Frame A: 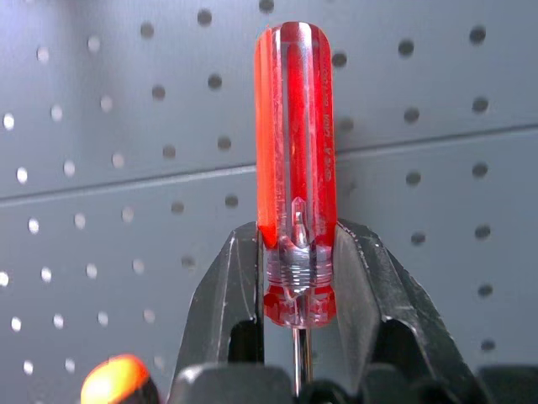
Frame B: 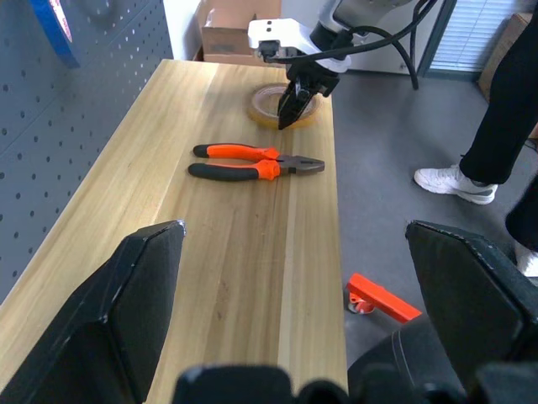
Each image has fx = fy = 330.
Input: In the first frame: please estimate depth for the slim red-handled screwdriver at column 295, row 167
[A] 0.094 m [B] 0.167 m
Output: A
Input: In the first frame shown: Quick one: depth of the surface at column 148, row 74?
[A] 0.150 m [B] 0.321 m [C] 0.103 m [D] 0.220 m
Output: A
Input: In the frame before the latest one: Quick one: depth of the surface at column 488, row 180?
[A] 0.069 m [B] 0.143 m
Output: B
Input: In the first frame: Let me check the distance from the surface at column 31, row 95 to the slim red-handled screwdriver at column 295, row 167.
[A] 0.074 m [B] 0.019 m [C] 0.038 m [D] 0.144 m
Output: D
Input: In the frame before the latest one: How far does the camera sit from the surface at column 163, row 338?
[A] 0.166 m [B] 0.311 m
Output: A
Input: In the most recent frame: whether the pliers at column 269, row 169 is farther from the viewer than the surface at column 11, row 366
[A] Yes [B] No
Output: A
